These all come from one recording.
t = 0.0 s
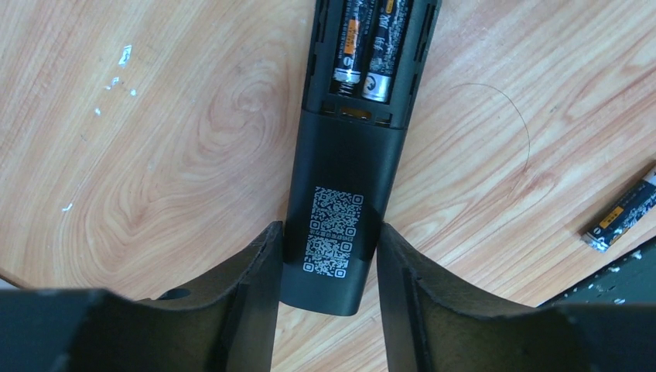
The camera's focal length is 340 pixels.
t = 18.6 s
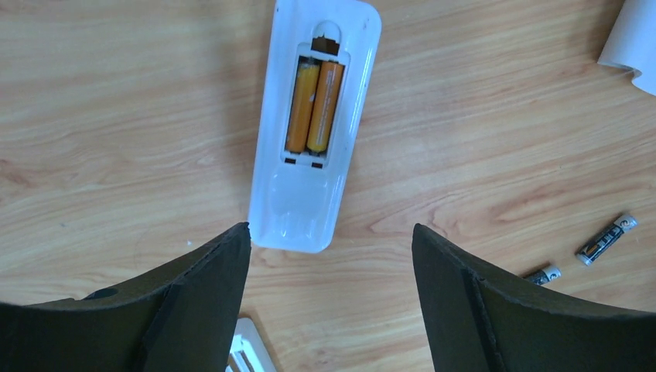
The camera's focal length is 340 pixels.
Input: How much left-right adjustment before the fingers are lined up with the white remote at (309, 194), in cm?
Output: Looks like 1.1 centimetres to the left.
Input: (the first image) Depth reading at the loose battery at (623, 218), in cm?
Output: Around 13.4 centimetres.
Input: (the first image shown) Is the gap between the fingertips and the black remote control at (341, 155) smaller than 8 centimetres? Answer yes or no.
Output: Yes.
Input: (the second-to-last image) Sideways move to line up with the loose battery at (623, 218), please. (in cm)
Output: About 11.9 centimetres to the right, I think.
